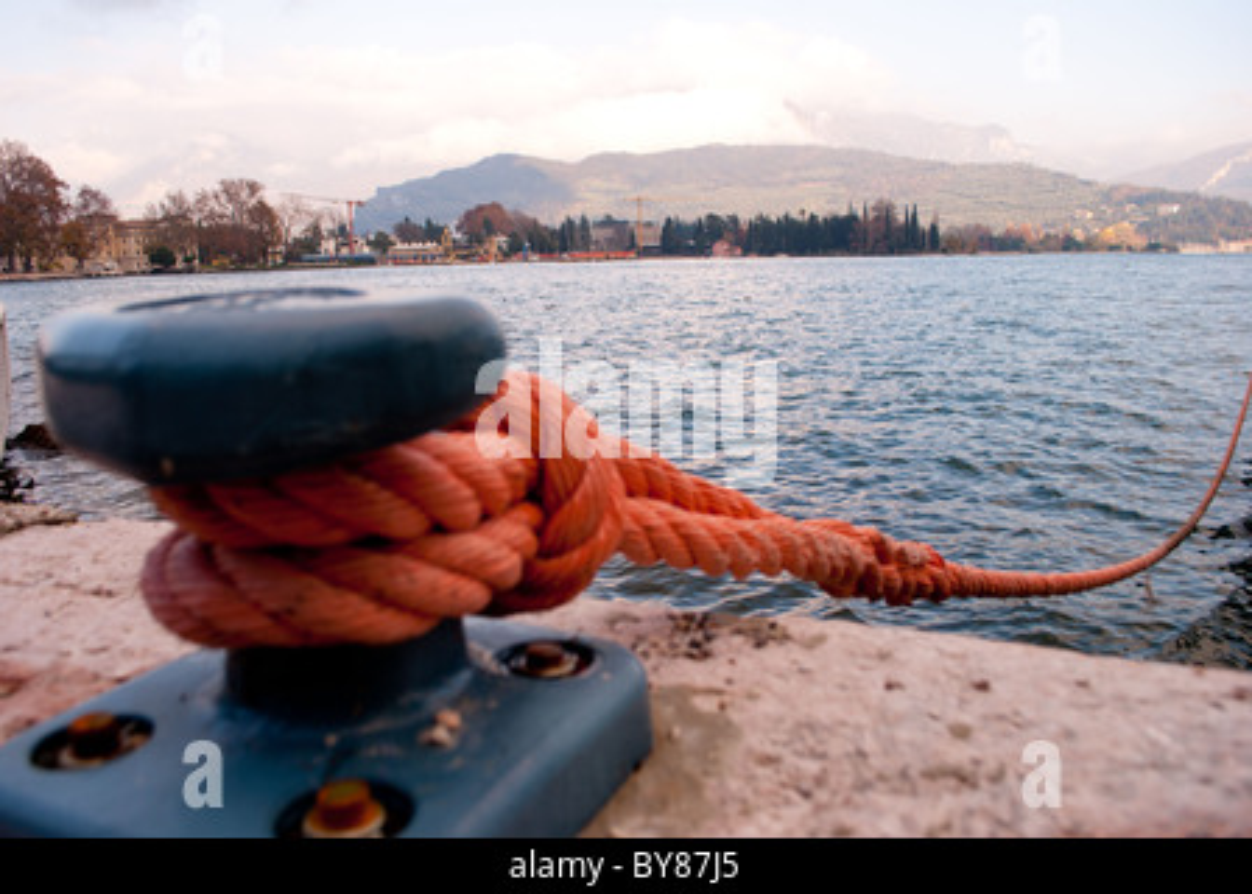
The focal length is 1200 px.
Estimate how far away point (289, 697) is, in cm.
64.9
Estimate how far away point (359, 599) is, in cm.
63.5
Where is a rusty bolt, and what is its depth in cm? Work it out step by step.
Pixel: (345, 811)
Endpoints: (306, 817), (381, 808)
Size in pixels = √((381 - 306)² + (817 - 808)²) = 76 px
Real size ≈ 3.9 cm
Depth = focal length × real size / size in pixels = 1200 × 3.9 / 76 = 61.6 cm
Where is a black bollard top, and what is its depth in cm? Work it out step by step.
Pixel: (258, 378)
Endpoints: (46, 395), (504, 350)
Size in pixels = √((504 - 46)² + (395 - 350)²) = 460 px
Real size ≈ 23.1 cm
Depth = focal length × real size / size in pixels = 1200 × 23.1 / 460 = 60.3 cm
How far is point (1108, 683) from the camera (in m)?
0.720
